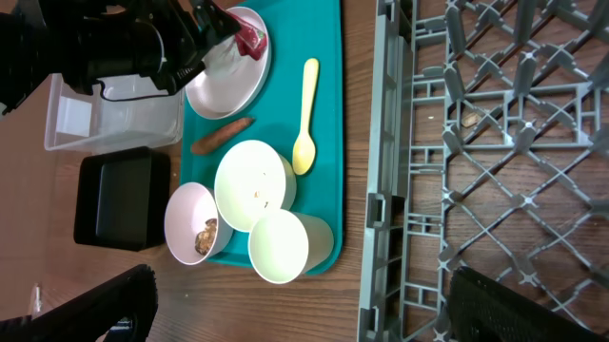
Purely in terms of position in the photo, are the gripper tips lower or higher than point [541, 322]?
higher

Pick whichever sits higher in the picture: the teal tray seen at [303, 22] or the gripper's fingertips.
the teal tray seen at [303, 22]

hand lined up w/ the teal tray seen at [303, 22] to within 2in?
nope

